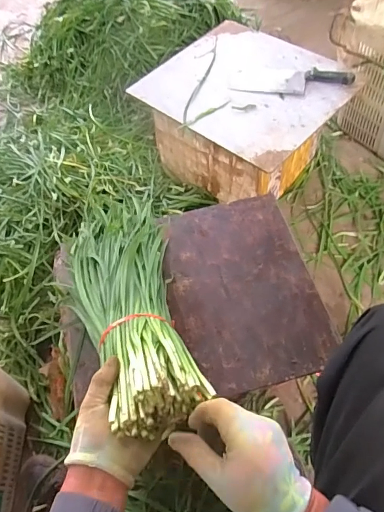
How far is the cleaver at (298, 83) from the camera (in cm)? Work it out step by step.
Endpoints: (228, 84), (354, 80)
Physical size ≈ 29.9 cm
Size in pixels = √((354 - 228)² + (84 - 80)²) = 126 px
Focal length ≈ 410 px
Distance from the camera = focal length · physical size / size in pixels = 410 · 29.9 / 126 = 97.3 cm
